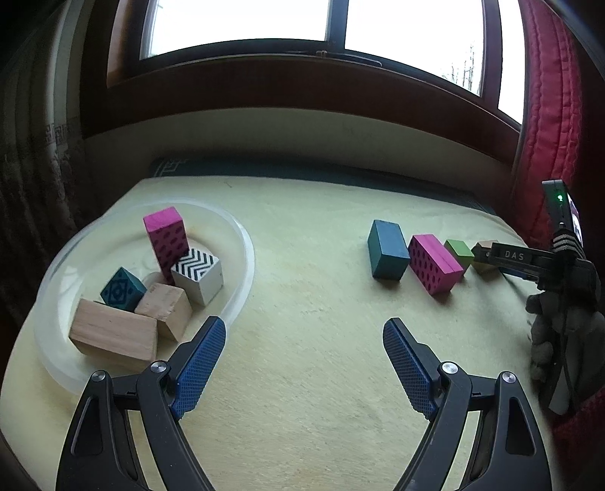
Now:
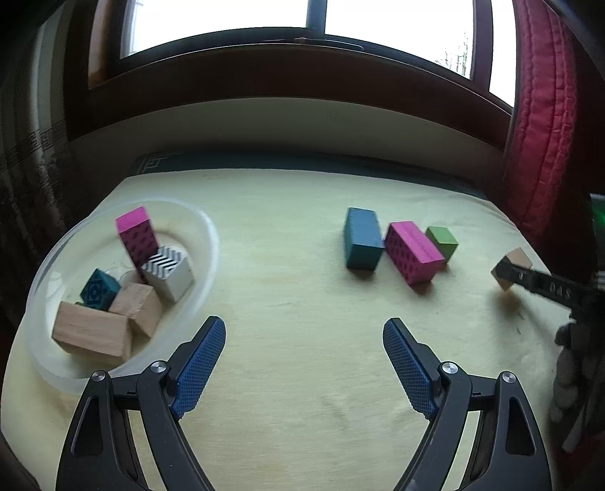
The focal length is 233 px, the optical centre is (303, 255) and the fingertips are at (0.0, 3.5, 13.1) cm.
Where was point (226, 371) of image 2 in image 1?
[261, 377]
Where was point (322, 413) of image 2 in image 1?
[357, 415]
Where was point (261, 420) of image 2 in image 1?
[299, 425]
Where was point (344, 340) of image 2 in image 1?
[375, 346]
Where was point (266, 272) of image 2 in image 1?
[297, 280]
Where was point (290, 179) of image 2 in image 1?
[312, 190]
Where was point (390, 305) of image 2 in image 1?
[414, 313]
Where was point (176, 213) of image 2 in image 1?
[202, 216]
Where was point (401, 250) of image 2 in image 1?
[424, 261]
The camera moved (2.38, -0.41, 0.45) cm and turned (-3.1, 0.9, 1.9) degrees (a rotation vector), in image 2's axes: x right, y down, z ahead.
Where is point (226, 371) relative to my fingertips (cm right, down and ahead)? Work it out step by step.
In image 1: (261, 377)
Lens distortion: too large to triangulate
Depth ≈ 13.2 cm
Right of the camera ≈ -5.0 cm
Down from the camera ≈ 7.6 cm
From the fingertips = (right, down, depth) − fingertips = (-5.0, 7.6, 13.2) − (0.0, 3.5, 13.1) = (-5.0, 4.1, 0.1) cm
If I closed now, would that point be between the fingertips? no
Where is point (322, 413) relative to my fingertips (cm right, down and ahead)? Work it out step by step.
In image 1: (357, 415)
Lens distortion: too large to triangulate
Depth ≈ 11.7 cm
Right of the camera ≈ 1.2 cm
Down from the camera ≈ 9.6 cm
From the fingertips = (right, down, depth) − fingertips = (1.2, 9.6, 11.7) − (0.0, 3.5, 13.1) = (1.2, 6.1, -1.4) cm
If I closed now, would that point be between the fingertips? no
